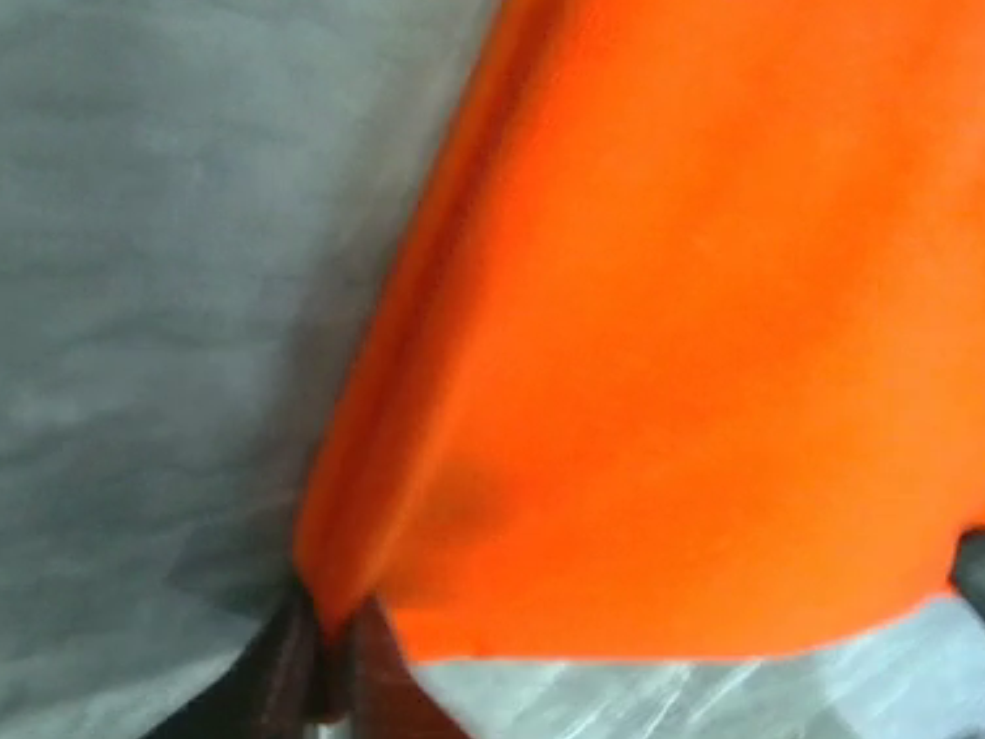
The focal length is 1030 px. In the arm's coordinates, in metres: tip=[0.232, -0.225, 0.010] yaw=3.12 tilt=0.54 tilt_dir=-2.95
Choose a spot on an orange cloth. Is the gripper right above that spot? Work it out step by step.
Orange cloth: at (803, 267)
Where the gripper would land: (328, 606)
Offset right in the picture ≈ 0.076 m
Offset up in the picture ≈ 0.037 m
Picture right, in the arm's axes = (cos(yaw), sin(yaw)) = (cos(3.12), sin(3.12)) = (-1.000, 0.022)
Picture up, in the arm's axes = (-sin(yaw), cos(yaw)) = (-0.022, -1.000)
Move = offset right × picture right + offset up × picture up = 0.076 × (-1.000, 0.022) + 0.037 × (-0.022, -1.000) = (-0.077, -0.035) m
New position = tip + move = (0.232, -0.225) + (-0.077, -0.035) = (0.155, -0.260) m
Length of the move = √((-0.077)² + (-0.035)²) = 0.085 m
Lined up (within 0.02 m)? 0.085 ≥ 0.02, so no
